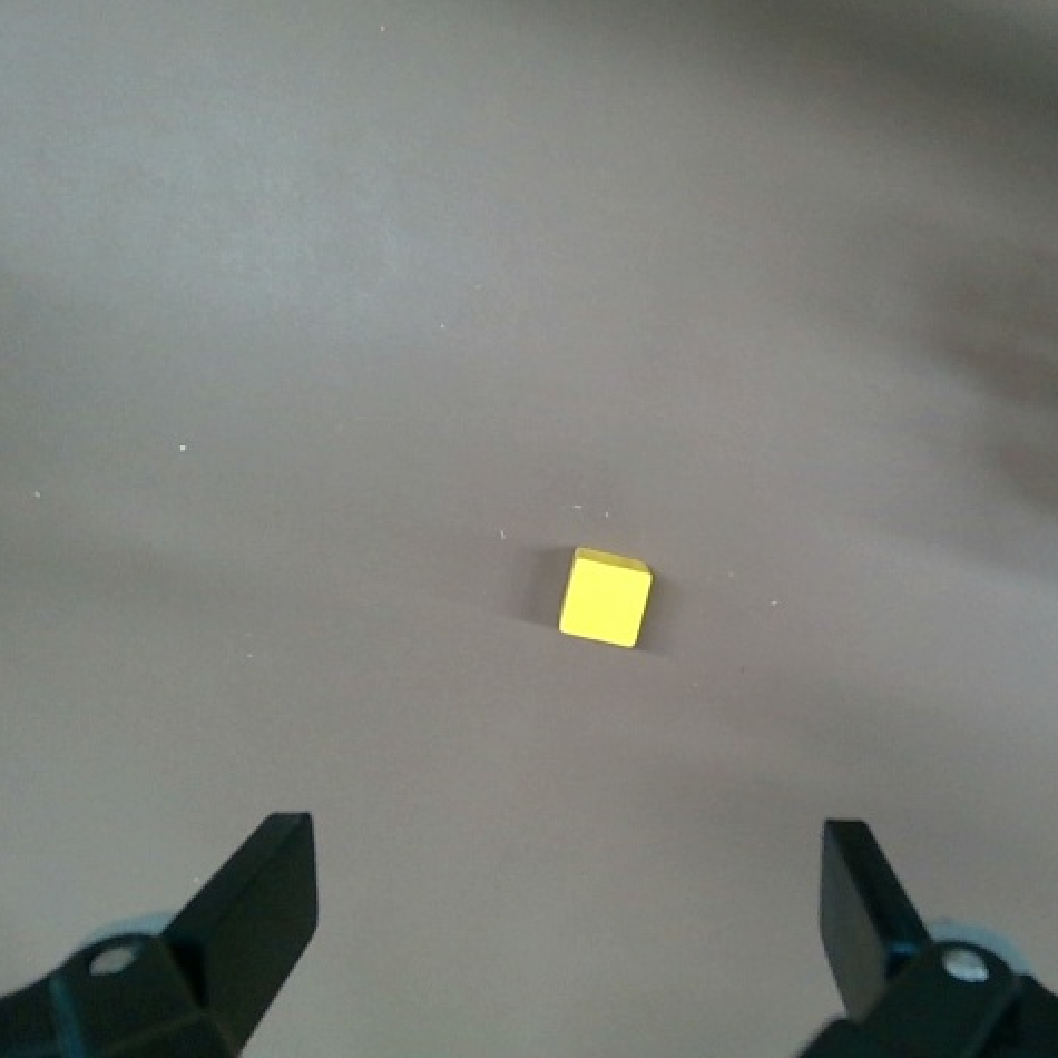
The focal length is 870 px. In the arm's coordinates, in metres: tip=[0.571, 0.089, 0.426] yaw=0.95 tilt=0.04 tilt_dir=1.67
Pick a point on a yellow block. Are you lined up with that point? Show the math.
Yellow block: pixel (604, 598)
Where the gripper would land: (593, 567)
Gap right in the picture: about 0.006 m
Gap up in the picture: about -0.020 m
Picture right, in the arm's axes = (cos(yaw), sin(yaw)) = (cos(0.95), sin(0.95)) = (0.582, 0.813)
Picture up, in the arm's axes = (-sin(yaw), cos(yaw)) = (-0.813, 0.582)
Move = gap right * picture right + gap up * picture up = 0.006 * (0.582, 0.813) + (-0.020) * (-0.813, 0.582) = (0.020, -0.007) m
Goal = tip + move = (0.571, 0.089) + (0.020, -0.007) = (0.591, 0.082) m
Distance to move = sqrt(0.020^2 + (-0.007)^2) = 0.021 m
Lined up (within 0.02 m)? 0.021 >= 0.02, so no
